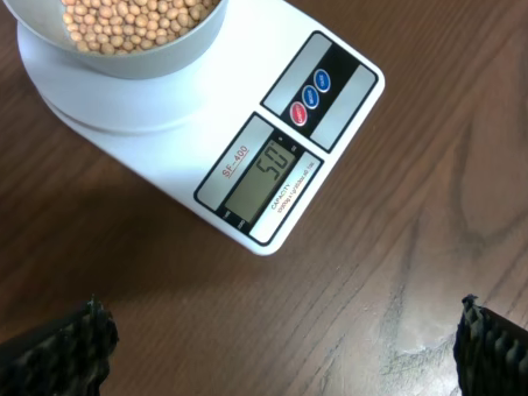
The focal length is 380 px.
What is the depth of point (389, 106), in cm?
27.2
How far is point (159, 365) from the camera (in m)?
0.225
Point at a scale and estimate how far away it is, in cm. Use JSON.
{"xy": [232, 129], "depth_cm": 23.6}
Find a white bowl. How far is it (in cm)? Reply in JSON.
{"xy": [33, 2], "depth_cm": 18.9}
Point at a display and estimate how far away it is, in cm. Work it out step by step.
Position in the image: (268, 170)
Edge pixels: (236, 215), (284, 148)
Apparent span = sqrt((284 - 236)^2 + (215 - 148)^2) = 82 px
Real span ≈ 5.1 cm
Distance = focal length * real span / apparent span = 380 * 5.1 / 82 = 23.6 cm
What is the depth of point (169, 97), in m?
0.220
